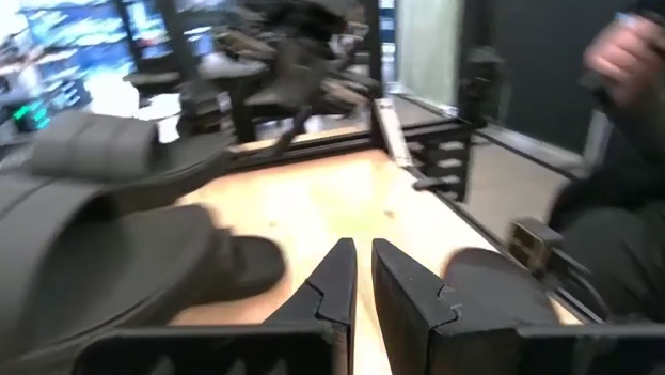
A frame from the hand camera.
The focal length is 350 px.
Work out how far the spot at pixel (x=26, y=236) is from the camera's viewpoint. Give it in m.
0.141

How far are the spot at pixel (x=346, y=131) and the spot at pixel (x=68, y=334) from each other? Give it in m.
0.769

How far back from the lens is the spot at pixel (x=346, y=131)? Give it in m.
0.863

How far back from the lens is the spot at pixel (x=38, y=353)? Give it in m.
0.127

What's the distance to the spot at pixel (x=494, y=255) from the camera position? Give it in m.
0.375

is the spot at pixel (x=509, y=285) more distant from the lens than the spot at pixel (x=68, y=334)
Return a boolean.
true

